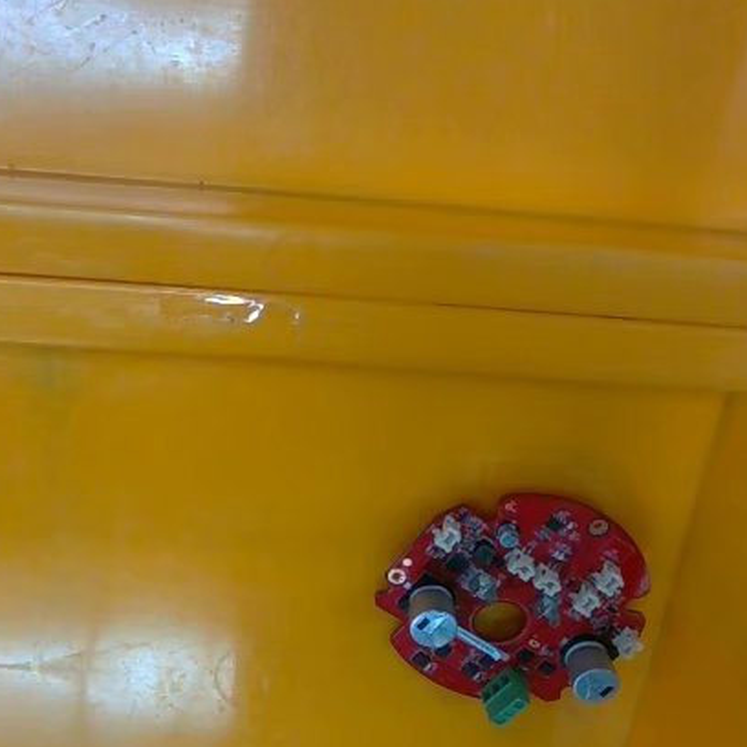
### Would the centre of the photo get closer to the round red circuit board at (562, 570) if the round red circuit board at (562, 570) were nudged slightly leftward?
Yes

### Which side of the round red circuit board at (562, 570) would you tap to send it away from the middle of the picture, left or right?
Left

